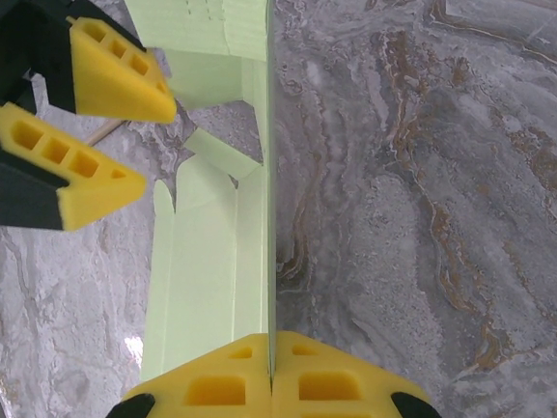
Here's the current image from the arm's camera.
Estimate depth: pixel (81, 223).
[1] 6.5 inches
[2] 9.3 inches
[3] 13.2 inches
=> 1
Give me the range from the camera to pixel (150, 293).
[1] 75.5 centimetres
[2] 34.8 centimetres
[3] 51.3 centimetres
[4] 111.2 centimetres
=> 2
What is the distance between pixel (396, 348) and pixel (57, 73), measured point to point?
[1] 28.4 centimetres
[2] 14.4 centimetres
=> 1
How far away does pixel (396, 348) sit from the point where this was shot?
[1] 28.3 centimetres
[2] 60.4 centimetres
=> 1
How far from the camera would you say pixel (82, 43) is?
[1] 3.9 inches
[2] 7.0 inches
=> 2
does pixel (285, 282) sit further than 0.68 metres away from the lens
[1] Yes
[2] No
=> 2
